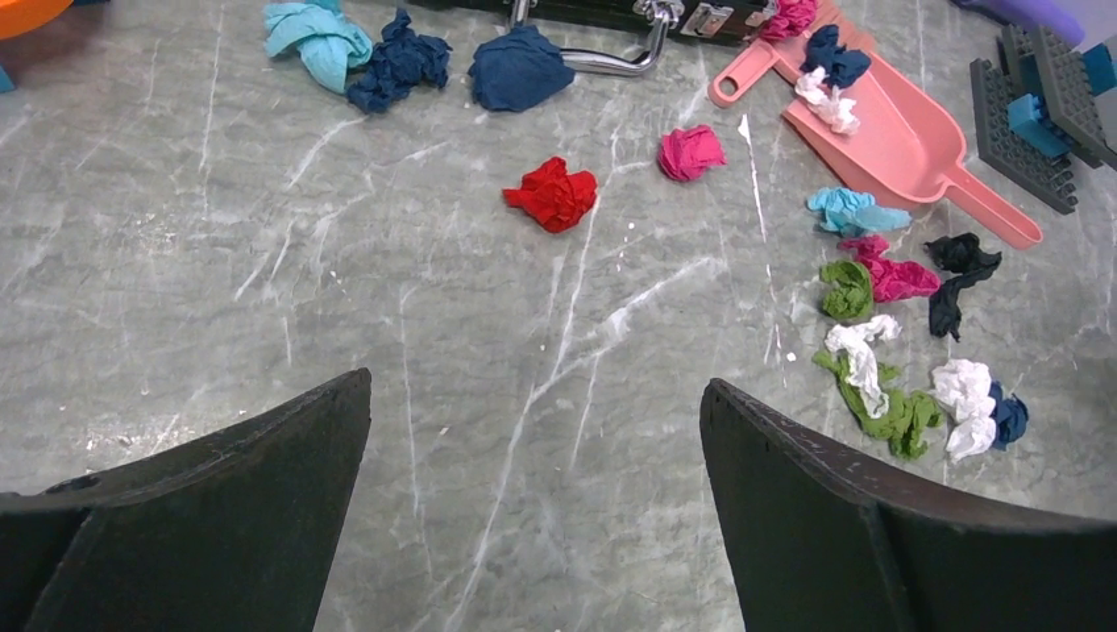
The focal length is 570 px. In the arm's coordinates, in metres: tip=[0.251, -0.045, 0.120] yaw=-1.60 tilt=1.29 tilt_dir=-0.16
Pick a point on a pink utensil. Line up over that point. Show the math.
Pink utensil: at (897, 161)
Where the gripper would land: (435, 447)
Offset right in the picture ~ 0.351 m
Offset up in the picture ~ 0.253 m
Picture right, in the arm's axes = (cos(yaw), sin(yaw)) = (cos(-1.60), sin(-1.60)) = (-0.029, -1.000)
Picture up, in the arm's axes = (-sin(yaw), cos(yaw)) = (1.000, -0.029)
Move = offset right * picture right + offset up * picture up = 0.351 * (-0.029, -1.000) + 0.253 * (1.000, -0.029) = (0.243, -0.358) m
Goal = tip + move = (0.251, -0.045) + (0.243, -0.358) = (0.494, -0.403) m
Length of the move = sqrt(0.243**2 + (-0.358)**2) = 0.433 m
Lined up before moving (within 0.02 m)? 0.433 >= 0.02, so no
